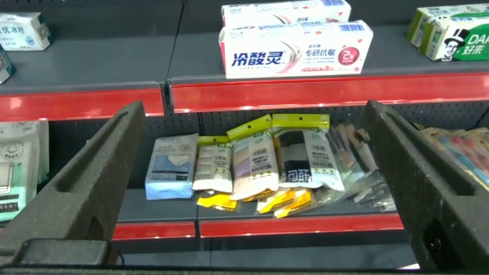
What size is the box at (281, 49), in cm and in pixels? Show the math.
Actual size ≈ 18.1 cm
Edge pixels: (222, 52), (369, 47)
Size in pixels = √((369 − 222)² + (52 − 47)²) = 147 px
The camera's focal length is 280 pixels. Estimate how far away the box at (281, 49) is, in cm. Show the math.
Distance from the camera = focal length × actual size ÷ size in pixels = 280 × 18.1 ÷ 147 = 34.5 cm
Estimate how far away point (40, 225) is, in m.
0.07
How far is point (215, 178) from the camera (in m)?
0.72
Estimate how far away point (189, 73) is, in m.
0.39
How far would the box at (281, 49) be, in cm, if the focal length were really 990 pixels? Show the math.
Distance from the camera = focal length × actual size ÷ size in pixels = 990 × 18.1 ÷ 147 = 121.9 cm
